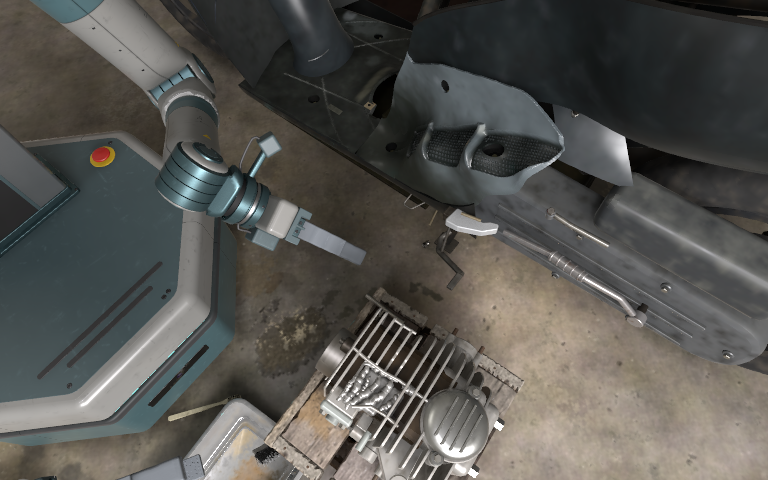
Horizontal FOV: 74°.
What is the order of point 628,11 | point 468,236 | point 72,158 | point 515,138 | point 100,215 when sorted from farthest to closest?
point 468,236, point 72,158, point 100,215, point 515,138, point 628,11

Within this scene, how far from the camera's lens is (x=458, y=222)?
0.857 meters

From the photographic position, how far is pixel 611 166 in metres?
0.700

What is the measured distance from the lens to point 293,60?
3.654ft

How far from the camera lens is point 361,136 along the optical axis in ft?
3.335

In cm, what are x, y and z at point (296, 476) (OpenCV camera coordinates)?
(-15.4, 41.6, 90.2)

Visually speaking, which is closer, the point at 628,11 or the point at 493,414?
the point at 628,11

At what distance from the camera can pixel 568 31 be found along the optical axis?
58.3 cm

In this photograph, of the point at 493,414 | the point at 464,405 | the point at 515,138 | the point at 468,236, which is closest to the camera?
the point at 464,405

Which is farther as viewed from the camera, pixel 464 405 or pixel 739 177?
pixel 739 177

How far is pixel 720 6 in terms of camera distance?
0.623 meters

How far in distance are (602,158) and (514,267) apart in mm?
459

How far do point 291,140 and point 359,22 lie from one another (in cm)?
33.5

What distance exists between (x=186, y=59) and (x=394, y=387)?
619 millimetres

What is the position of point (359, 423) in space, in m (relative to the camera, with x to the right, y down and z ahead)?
(-0.031, 0.229, 0.639)

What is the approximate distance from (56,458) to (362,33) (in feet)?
3.509

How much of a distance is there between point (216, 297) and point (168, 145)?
36.6 cm

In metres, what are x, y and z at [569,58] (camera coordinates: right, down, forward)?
(0.218, -0.214, 0.603)

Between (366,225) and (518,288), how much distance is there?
1.207 ft

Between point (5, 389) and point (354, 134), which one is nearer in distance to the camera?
point (5, 389)

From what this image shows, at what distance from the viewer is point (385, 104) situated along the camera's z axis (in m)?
1.168

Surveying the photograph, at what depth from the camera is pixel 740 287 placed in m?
0.660

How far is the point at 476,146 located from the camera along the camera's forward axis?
748 millimetres
